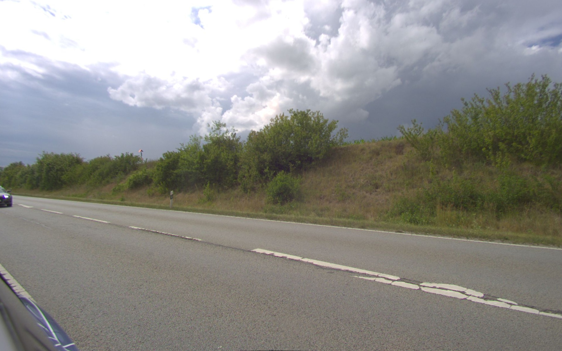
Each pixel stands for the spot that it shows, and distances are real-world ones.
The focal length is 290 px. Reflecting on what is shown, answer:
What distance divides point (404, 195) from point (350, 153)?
19.8 feet

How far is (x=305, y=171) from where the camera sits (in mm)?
18168

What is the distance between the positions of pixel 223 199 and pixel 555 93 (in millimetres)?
17031

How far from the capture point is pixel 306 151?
59.7ft

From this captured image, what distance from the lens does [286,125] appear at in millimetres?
19702

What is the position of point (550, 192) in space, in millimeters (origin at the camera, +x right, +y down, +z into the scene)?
(8687, 571, 9269)

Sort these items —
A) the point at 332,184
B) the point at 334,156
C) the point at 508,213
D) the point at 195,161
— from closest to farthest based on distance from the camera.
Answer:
the point at 508,213 < the point at 332,184 < the point at 334,156 < the point at 195,161

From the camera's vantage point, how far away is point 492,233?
7.32 m

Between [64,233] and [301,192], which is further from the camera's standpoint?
[301,192]

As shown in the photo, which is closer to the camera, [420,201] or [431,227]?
[431,227]

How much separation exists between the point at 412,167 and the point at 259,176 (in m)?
9.13

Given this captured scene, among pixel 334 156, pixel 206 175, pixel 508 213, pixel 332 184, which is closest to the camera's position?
pixel 508 213

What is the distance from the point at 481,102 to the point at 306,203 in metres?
9.81

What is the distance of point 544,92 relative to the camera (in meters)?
12.0

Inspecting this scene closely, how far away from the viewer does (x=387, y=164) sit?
597 inches

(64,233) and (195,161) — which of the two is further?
(195,161)

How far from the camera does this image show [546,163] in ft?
35.6

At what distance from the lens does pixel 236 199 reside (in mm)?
18121

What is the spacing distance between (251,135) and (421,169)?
37.6 feet

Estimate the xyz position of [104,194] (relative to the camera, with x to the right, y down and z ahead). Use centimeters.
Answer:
(-1861, 213, 3159)

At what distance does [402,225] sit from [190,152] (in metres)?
24.7

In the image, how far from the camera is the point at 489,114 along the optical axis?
521 inches

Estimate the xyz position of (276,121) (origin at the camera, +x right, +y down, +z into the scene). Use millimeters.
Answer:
(-22, -3859, 21846)
